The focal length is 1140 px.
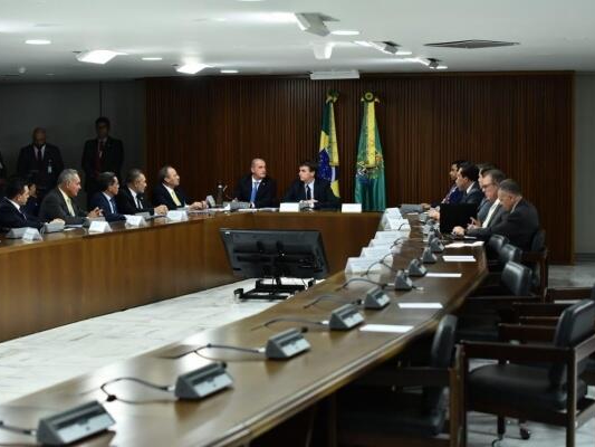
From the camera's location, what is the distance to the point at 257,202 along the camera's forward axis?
43.3ft

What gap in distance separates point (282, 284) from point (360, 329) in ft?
22.1

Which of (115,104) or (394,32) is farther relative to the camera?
(115,104)

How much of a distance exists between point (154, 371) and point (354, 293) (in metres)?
2.17

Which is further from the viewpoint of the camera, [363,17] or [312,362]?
[363,17]

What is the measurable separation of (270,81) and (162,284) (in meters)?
5.24

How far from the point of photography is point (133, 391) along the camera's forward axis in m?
3.48

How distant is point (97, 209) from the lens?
36.1 feet

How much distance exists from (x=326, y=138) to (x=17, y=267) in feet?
23.4

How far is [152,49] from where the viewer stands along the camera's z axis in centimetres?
1127

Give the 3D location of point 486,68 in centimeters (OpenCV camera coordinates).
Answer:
(231, -190, 1403)

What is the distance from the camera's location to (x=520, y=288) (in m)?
6.16

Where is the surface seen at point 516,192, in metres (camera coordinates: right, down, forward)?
(1.72, -0.24, 8.98)

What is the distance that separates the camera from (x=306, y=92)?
15157mm

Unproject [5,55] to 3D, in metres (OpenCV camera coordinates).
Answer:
(-3.03, -1.74, 11.83)

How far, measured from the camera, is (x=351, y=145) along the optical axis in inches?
594

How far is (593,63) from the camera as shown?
13183mm

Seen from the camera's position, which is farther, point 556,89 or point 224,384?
point 556,89

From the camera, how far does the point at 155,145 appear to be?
15591mm

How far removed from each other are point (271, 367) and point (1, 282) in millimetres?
4841

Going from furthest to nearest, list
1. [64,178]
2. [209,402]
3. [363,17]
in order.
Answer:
[64,178]
[363,17]
[209,402]

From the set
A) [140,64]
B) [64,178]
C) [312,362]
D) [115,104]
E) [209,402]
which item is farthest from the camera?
[115,104]

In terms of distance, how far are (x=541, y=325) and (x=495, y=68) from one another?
909cm
